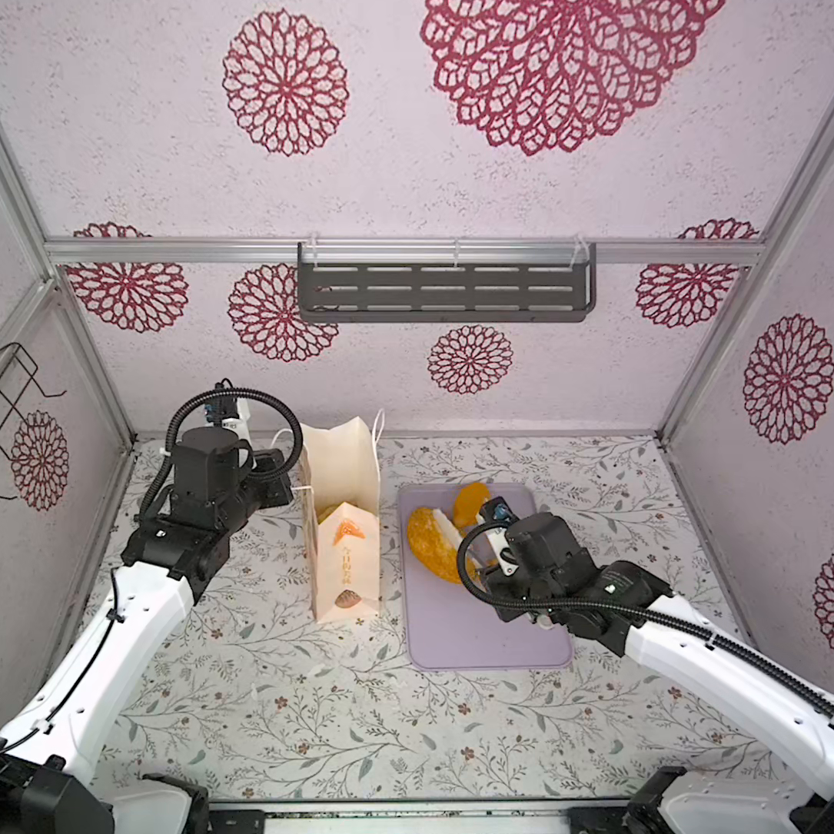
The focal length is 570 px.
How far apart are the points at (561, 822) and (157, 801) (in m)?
0.538
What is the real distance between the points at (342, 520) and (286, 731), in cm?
33.0
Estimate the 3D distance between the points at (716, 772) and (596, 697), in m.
0.180
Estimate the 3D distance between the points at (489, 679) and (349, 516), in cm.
35.2
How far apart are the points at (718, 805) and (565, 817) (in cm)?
26.4
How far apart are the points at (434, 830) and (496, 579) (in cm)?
36.8
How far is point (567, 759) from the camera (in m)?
0.825
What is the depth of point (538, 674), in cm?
90.6
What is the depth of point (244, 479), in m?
0.649
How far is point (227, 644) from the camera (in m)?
0.937
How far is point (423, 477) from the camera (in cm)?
117.1
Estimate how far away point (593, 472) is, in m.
1.182
